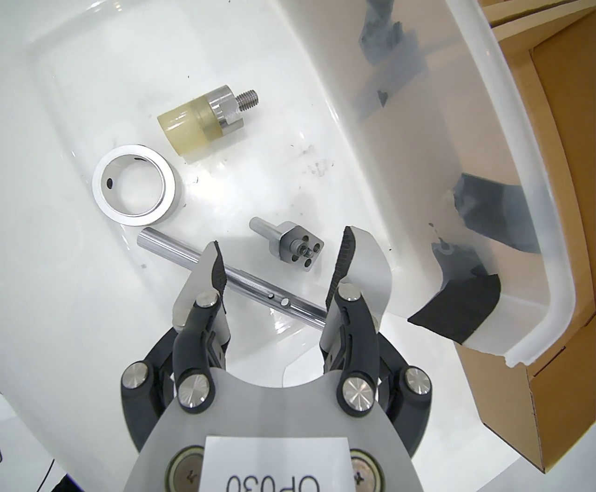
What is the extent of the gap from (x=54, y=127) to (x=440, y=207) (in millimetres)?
254

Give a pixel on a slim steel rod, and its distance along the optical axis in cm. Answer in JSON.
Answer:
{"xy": [167, 246], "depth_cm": 15.7}

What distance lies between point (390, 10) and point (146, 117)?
0.158m

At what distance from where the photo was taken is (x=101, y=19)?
14.3 centimetres

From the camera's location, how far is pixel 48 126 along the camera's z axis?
14.3 cm

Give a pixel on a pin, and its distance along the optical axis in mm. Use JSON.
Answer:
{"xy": [291, 242], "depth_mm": 143}

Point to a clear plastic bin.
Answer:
[470,116]

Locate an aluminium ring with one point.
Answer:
[135, 184]

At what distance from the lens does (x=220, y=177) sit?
16.3 centimetres

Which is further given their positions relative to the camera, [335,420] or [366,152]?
[366,152]

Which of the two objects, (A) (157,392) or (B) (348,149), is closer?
(A) (157,392)

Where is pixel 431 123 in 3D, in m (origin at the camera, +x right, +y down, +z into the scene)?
(0.068, -0.052, 0.103)

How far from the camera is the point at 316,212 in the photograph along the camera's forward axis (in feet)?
0.573

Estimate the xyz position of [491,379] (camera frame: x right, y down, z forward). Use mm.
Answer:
(161, 116, 162)

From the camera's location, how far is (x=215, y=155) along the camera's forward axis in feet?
0.529

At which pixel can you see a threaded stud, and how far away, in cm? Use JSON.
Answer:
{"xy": [203, 122], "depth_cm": 13.9}

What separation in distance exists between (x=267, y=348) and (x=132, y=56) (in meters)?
0.234

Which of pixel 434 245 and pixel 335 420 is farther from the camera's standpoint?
pixel 434 245

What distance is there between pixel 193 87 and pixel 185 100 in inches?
0.43

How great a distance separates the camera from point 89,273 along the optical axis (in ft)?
0.501

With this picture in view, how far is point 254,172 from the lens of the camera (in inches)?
6.54

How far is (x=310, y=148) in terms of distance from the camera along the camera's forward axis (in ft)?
0.562
